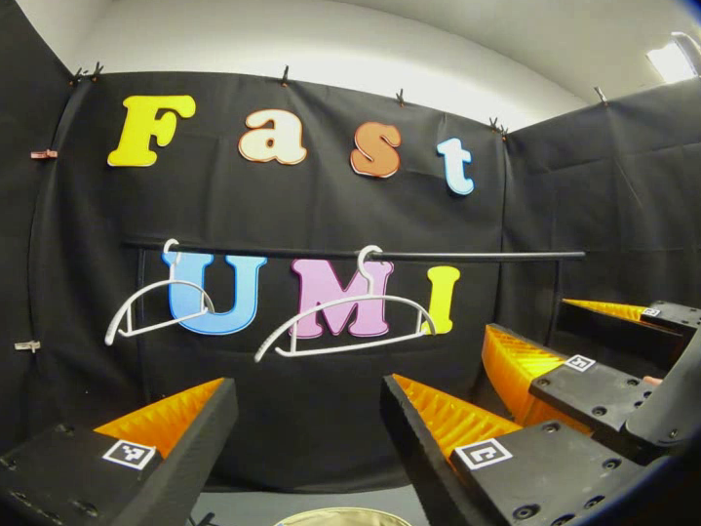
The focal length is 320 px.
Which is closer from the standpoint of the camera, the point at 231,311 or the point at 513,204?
the point at 231,311

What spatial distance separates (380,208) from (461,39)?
1.67 metres

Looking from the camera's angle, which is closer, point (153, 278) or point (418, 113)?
point (153, 278)

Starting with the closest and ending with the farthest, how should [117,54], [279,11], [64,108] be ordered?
1. [64,108]
2. [117,54]
3. [279,11]

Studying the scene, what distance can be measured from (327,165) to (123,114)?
78.9cm

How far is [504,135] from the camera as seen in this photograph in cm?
132.8

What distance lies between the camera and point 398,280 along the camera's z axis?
1.10 meters

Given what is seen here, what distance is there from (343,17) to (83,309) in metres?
2.12

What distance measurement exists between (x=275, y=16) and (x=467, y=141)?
128.8cm

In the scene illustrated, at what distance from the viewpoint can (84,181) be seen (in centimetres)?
72.9

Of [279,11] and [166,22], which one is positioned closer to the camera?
[166,22]

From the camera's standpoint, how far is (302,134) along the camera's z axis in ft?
3.32

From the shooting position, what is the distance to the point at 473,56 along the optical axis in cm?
153.2

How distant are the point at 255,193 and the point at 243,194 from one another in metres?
0.04

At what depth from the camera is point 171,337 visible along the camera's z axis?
87.0cm

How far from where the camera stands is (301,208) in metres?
1.02

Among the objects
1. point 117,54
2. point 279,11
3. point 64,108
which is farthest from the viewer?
point 279,11

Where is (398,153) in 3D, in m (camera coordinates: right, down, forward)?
(0.195, -0.474, 1.134)

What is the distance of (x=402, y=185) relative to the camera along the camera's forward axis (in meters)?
1.14

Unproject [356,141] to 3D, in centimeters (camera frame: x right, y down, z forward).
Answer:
(3.2, -50.9, 107.5)

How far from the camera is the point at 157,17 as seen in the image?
35.47 inches

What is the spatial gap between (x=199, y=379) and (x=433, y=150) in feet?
4.34

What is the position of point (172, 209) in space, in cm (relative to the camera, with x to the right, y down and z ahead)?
(-56.4, -18.6, 86.0)
